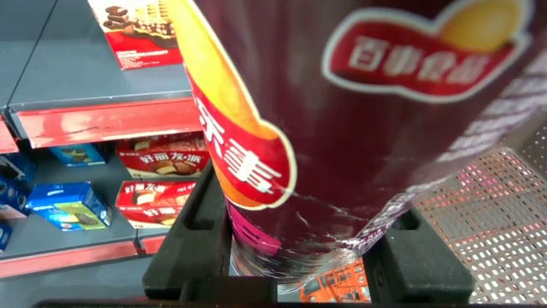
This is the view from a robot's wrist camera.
The spot at column 149, row 162 and the spot at column 136, row 132 differ in depth, and the closer of them is the spot at column 136, row 132.
The distance between the lens and the spot at column 151, row 23 is 30.5 centimeters.
From the viewpoint of this photo, the spot at column 185, row 97 is 32.8 centimeters away.
